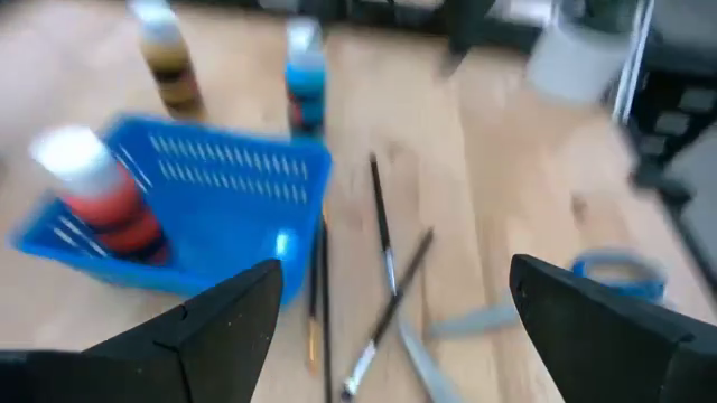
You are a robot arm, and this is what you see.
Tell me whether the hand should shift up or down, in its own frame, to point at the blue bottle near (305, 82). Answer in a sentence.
In the tool frame, pointing straight at the blue bottle near (305, 82) requires the gripper to move up.

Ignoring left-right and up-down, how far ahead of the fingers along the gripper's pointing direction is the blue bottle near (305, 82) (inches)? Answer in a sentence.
Along the tool axis, the blue bottle near (305, 82) sits beyond the tool tip by 7.9 inches.

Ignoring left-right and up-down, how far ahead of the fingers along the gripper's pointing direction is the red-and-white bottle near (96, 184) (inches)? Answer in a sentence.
Along the tool axis, the red-and-white bottle near (96, 184) sits beyond the tool tip by 3.0 inches.

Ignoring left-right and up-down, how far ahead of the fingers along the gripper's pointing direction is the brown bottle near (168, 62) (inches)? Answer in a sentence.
Along the tool axis, the brown bottle near (168, 62) sits beyond the tool tip by 8.4 inches.

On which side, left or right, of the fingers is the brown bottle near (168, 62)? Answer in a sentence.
Aligning the TCP with the brown bottle near (168, 62) requires a shift to the left.

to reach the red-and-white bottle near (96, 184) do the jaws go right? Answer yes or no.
no

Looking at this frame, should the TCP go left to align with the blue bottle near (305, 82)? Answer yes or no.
yes

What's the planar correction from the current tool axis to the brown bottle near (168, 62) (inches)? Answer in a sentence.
The in-plane displacement from the gripper axis to the brown bottle near (168, 62) amounts to 6.5 inches to the left and 2.5 inches up.

